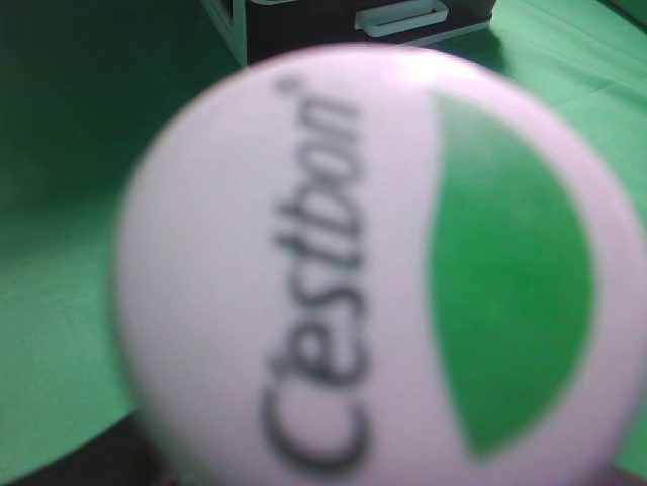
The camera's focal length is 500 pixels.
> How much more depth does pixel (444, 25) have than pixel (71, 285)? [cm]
22.2
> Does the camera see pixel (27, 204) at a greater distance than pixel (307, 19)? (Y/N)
N
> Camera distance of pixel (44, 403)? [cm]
34.8
